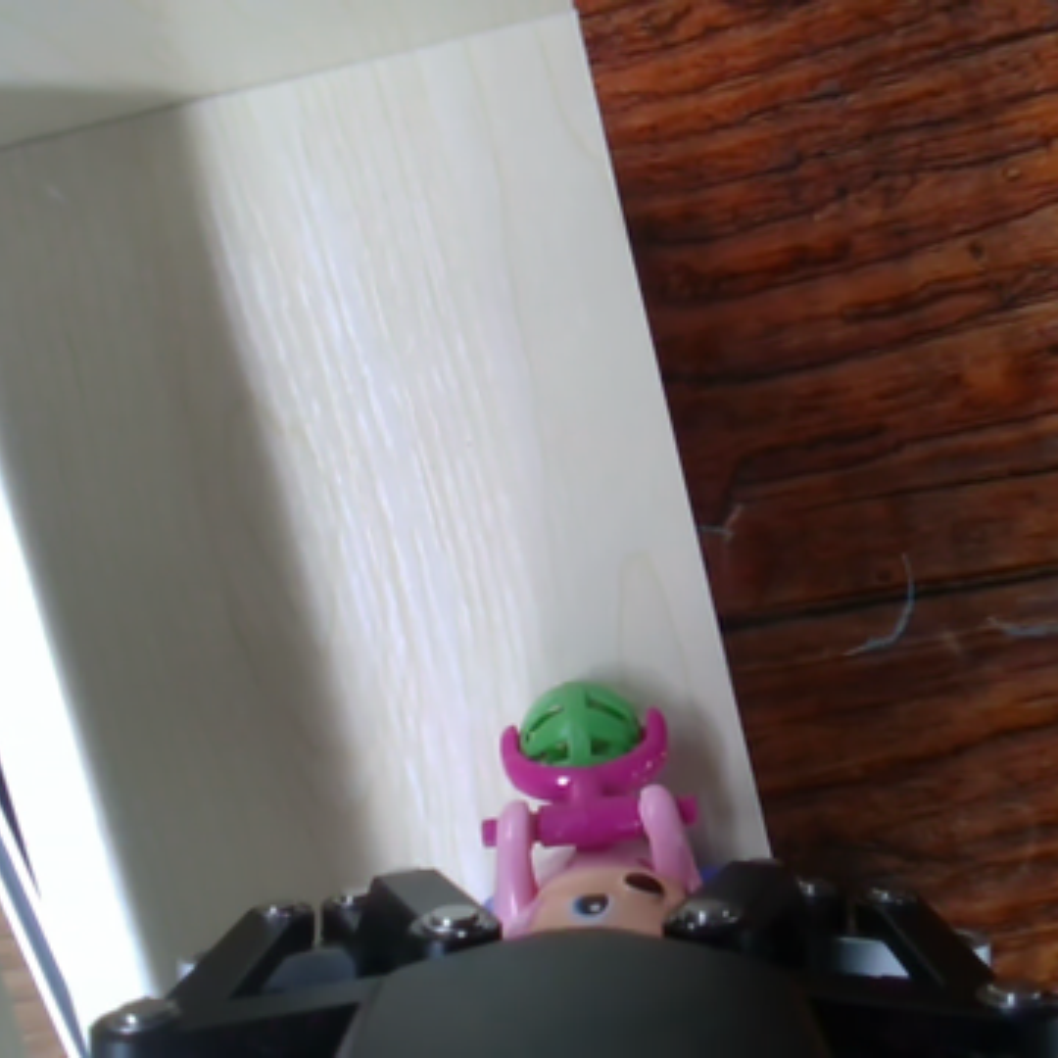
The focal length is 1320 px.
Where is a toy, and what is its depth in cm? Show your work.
Position in the image: (583, 762)
Opposite edges: (503, 810), (694, 806)
Span in pixels = sqrt((694 - 503)^2 + (810 - 806)^2) = 191 px
Actual span ≈ 3.9 cm
Depth = focal length * actual span / span in pixels = 1320 * 3.9 / 191 = 27.0 cm
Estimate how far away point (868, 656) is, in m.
0.572
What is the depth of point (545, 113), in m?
0.289
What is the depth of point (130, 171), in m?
0.290
